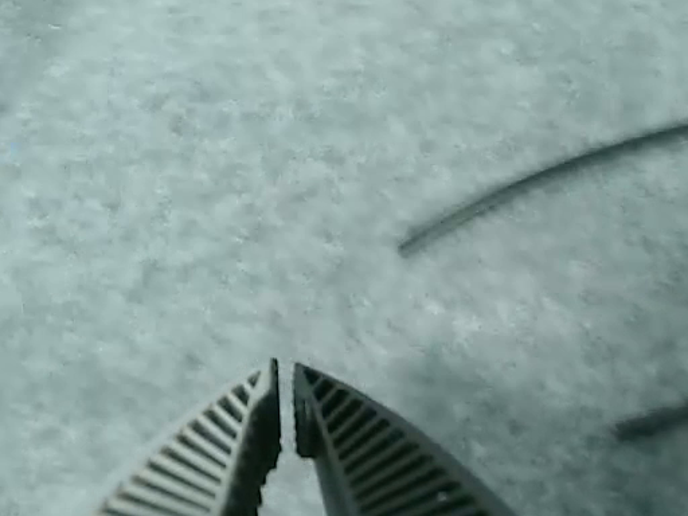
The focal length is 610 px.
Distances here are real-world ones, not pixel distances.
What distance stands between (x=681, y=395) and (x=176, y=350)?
14.2 cm

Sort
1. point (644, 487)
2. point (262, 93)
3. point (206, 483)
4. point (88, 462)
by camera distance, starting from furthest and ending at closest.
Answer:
point (262, 93), point (88, 462), point (644, 487), point (206, 483)

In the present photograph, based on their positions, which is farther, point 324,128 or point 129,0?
point 129,0

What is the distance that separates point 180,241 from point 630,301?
14.2 cm

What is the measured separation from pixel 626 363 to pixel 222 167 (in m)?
0.15

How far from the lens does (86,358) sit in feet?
0.65

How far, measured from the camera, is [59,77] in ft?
0.86

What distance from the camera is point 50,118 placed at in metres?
0.25

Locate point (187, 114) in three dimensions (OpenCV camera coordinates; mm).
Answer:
(-60, -55, 235)

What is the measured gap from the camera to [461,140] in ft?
0.66

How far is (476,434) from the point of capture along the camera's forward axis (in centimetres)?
15.6

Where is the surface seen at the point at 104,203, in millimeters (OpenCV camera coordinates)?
(-89, -20, 226)

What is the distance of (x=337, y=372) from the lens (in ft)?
0.56

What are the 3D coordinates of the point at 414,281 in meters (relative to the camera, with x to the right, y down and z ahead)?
(0.021, 0.007, 0.179)

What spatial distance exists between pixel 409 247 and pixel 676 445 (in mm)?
87

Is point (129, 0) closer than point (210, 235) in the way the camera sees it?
No

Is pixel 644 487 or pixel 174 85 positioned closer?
pixel 644 487

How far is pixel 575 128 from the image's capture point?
7.57 inches

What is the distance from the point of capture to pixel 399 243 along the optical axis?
187 mm

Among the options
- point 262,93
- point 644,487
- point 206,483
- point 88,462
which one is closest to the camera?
point 206,483

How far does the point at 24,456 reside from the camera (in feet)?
0.62

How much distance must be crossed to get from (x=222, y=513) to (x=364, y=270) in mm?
107

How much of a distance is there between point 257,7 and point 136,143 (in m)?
0.07
